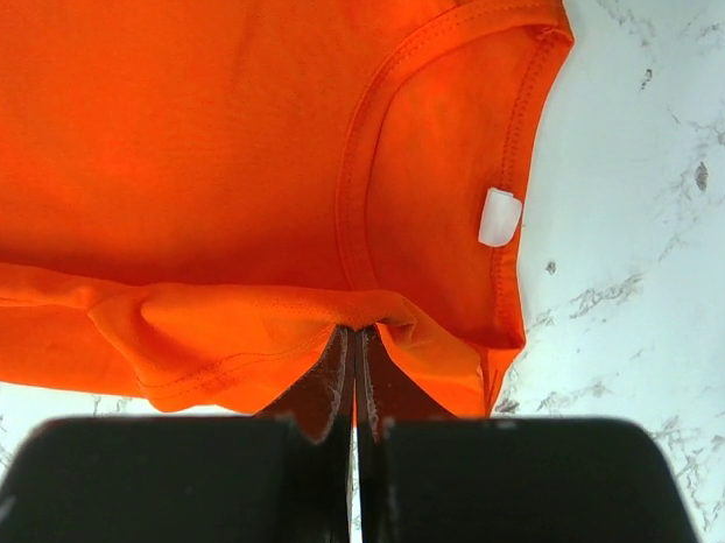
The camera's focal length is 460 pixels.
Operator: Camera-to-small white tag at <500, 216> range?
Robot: roughly 214 millimeters
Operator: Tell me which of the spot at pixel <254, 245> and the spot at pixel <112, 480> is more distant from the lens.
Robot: the spot at pixel <254, 245>
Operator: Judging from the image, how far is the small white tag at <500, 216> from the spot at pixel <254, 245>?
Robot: roughly 121 millimeters
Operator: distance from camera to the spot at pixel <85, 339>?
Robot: roughly 247 millimeters
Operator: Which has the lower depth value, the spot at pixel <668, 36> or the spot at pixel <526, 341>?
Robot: the spot at pixel <668, 36>
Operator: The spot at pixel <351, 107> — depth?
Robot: roughly 208 millimeters
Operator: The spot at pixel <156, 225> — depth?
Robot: roughly 231 millimeters
